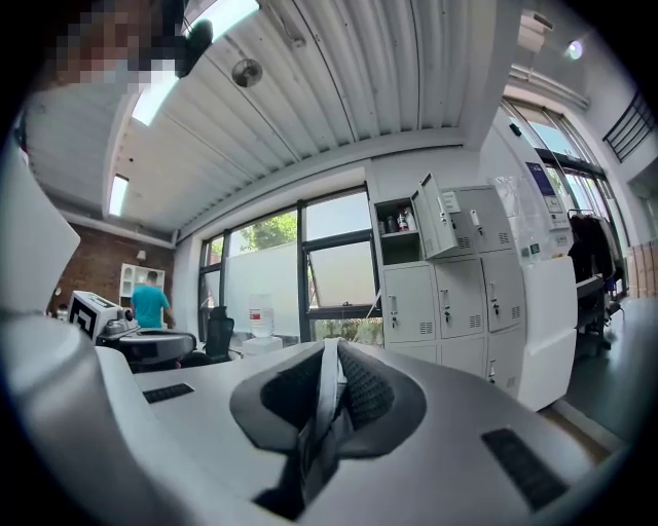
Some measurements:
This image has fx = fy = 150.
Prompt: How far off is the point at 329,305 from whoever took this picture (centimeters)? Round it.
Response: About 201 centimeters

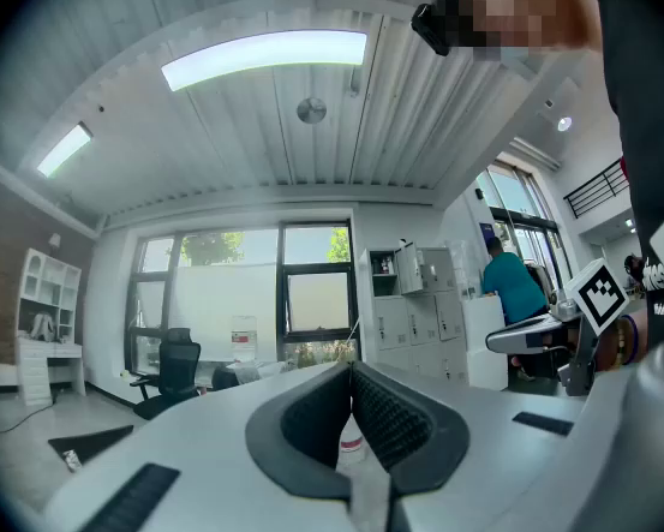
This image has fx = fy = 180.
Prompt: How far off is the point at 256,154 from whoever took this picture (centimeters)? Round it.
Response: About 186 centimeters

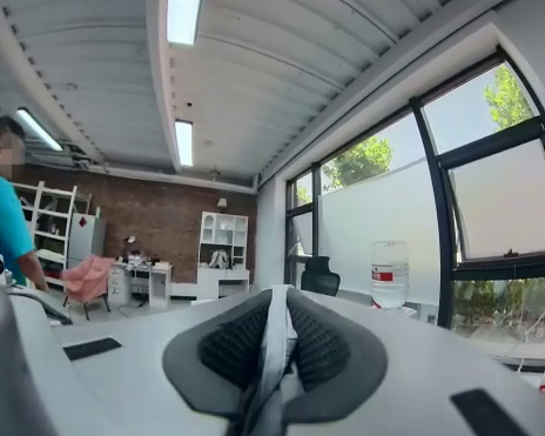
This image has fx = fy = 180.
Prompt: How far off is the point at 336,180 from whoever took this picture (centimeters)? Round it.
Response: About 251 centimeters

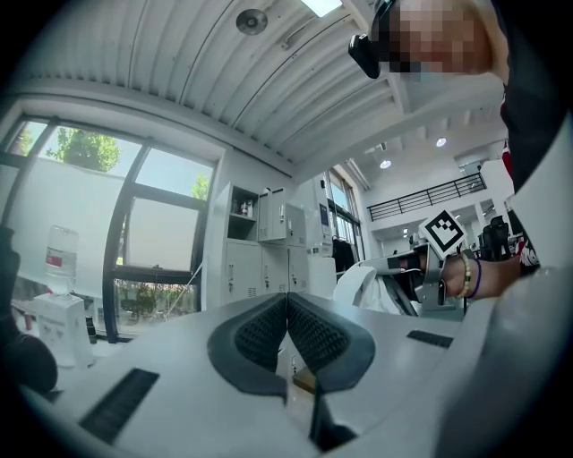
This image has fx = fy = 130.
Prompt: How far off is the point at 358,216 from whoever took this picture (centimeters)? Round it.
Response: About 471 centimeters

